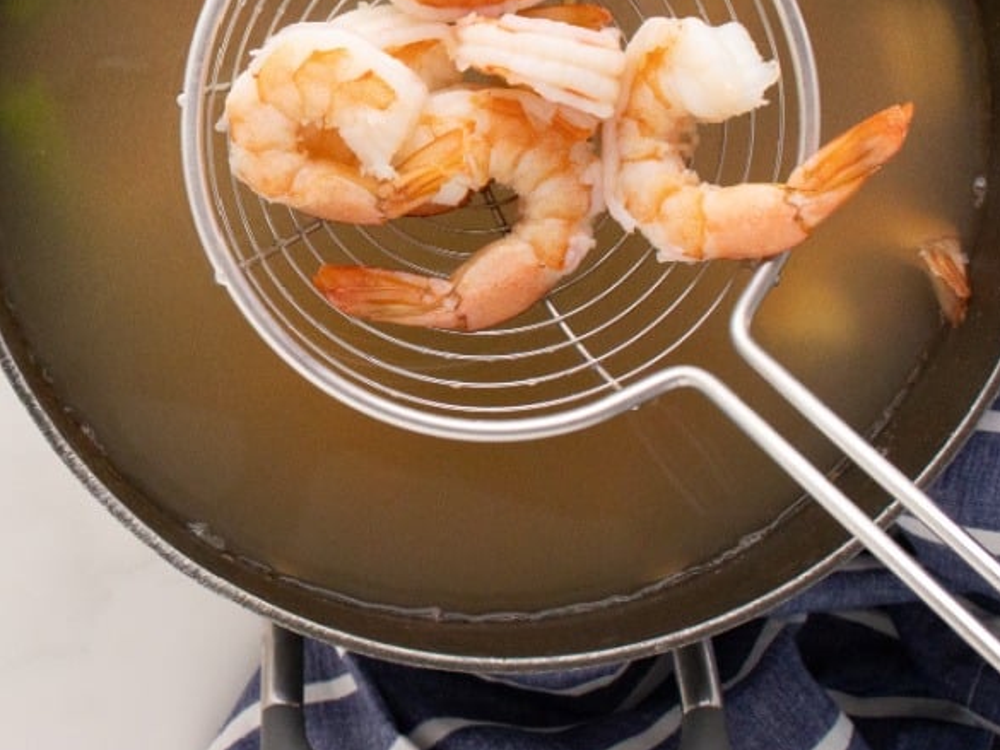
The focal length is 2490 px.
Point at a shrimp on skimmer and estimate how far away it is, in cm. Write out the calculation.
Pixel: (665, 137)
Edges: (621, 110), (847, 199)
Size in the image = √((847 − 621)² + (199 − 110)²) = 243 px
Actual size ≈ 5.8 cm
Depth = focal length × actual size ÷ size in the image = 2490 × 5.8 ÷ 243 = 59.4 cm
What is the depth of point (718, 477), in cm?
66.8
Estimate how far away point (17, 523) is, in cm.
73.3
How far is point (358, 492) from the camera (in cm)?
67.1
